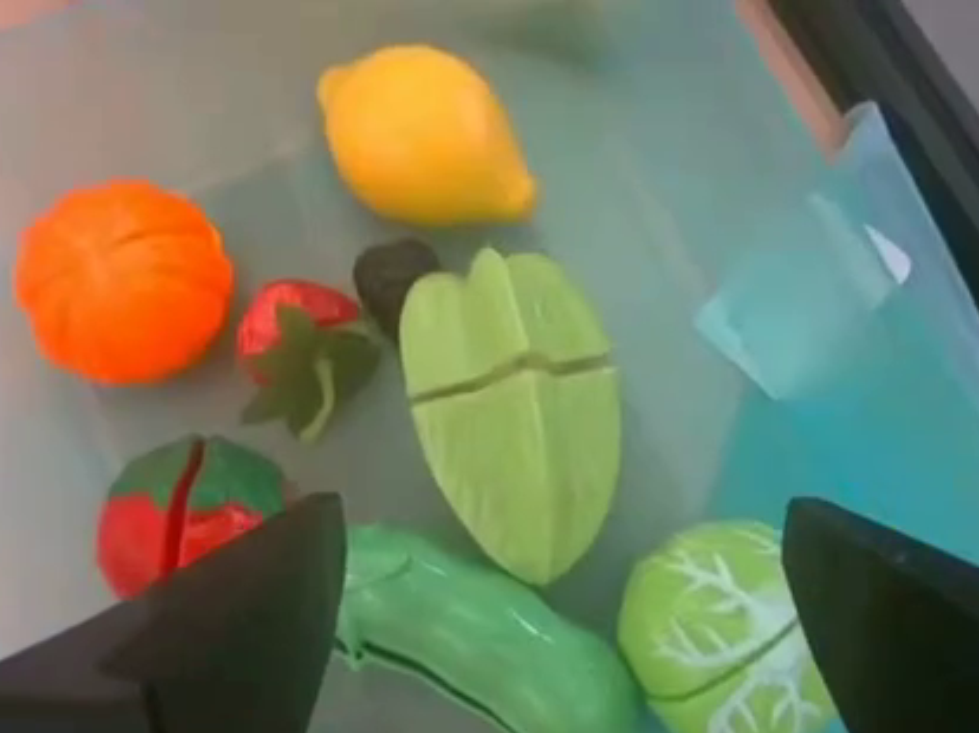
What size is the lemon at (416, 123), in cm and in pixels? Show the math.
Physical size: about 4.5 cm
Endpoints: (388, 49), (454, 223)
Size in pixels = sqrt((454 - 388)^2 + (223 - 49)^2) = 186 px
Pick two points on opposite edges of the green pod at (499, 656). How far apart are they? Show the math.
Physical size: about 2.9 cm
Endpoints: (470, 708), (535, 595)
Size in pixels = sqrt((535 - 470)^2 + (708 - 595)^2) = 130 px
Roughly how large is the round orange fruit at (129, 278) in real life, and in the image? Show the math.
Physical size: about 4.8 cm
Endpoints: (31, 323), (218, 239)
Size in pixels = sqrt((218 - 31)^2 + (323 - 239)^2) = 205 px
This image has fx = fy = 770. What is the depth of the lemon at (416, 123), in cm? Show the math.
Depth = focal length * physical size / size in pixels = 770 * 4.5 / 186 = 18.6 cm
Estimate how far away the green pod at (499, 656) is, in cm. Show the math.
Depth = focal length * physical size / size in pixels = 770 * 2.9 / 130 = 17.2 cm
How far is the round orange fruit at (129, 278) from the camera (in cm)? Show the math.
Depth = focal length * physical size / size in pixels = 770 * 4.8 / 205 = 18.0 cm
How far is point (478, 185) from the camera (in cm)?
19.8
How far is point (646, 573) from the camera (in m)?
0.18
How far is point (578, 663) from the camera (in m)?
0.17
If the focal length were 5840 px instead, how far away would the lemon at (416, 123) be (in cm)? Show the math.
Depth = focal length * physical size / size in pixels = 5840 * 4.5 / 186 = 141.3 cm
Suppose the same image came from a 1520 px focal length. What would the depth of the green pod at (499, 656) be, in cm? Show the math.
Depth = focal length * physical size / size in pixels = 1520 * 2.9 / 130 = 33.9 cm
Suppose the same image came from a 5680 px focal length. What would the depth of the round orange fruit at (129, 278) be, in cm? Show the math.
Depth = focal length * physical size / size in pixels = 5680 * 4.8 / 205 = 133.0 cm
